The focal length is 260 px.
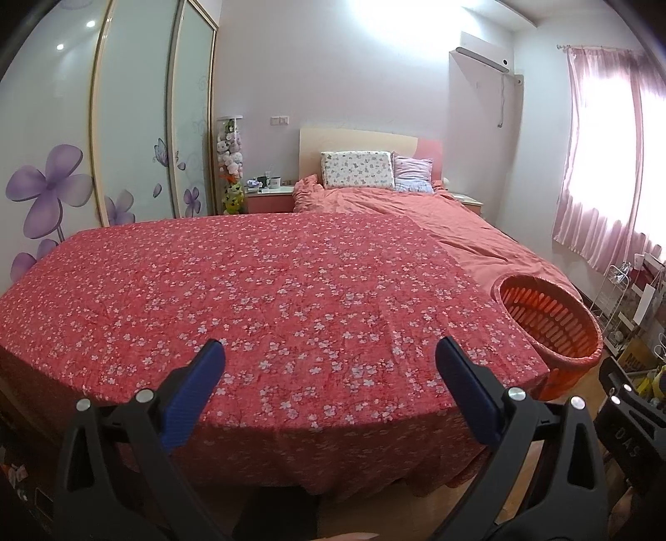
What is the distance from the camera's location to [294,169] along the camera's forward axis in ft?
7.515

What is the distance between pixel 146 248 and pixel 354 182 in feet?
6.235

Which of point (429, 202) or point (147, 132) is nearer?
point (147, 132)

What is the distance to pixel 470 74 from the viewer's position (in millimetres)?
1880

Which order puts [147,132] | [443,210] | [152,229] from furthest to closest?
[443,210], [147,132], [152,229]

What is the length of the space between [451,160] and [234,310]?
2.829 metres

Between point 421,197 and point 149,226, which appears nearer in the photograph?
point 149,226

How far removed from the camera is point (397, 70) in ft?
6.156

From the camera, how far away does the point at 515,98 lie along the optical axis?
1961 mm

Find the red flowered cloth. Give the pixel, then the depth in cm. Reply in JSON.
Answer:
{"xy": [266, 299], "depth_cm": 32.6}

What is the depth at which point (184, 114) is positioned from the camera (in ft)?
4.551

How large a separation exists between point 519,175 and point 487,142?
550 millimetres

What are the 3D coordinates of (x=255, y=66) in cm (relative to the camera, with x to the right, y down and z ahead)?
(-71.3, -192.2, 172.7)

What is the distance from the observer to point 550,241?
1.938 m

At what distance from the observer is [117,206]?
34.58 inches

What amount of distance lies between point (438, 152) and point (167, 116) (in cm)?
245.3

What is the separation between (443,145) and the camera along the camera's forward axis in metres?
2.302

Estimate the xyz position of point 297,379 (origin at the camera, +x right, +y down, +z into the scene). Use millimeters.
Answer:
(-32, 99, 220)
